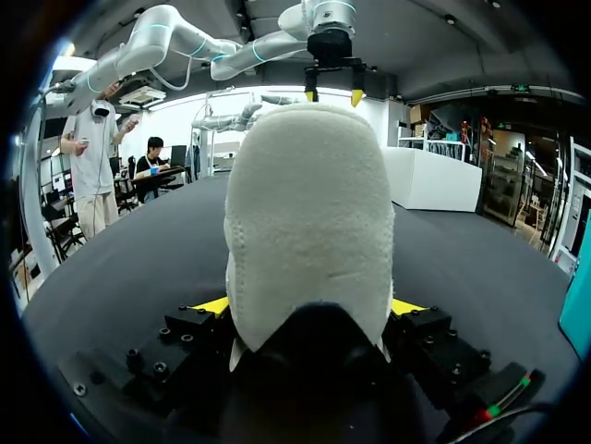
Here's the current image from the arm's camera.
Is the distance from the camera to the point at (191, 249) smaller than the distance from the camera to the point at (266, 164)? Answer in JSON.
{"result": false}

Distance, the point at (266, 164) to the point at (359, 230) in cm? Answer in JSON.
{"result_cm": 4.0}

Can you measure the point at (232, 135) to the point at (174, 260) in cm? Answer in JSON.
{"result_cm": 467.9}

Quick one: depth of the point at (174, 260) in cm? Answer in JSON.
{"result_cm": 17.9}

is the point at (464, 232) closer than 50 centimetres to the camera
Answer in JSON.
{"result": true}

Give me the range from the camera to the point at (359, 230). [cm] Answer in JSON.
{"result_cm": 6.4}

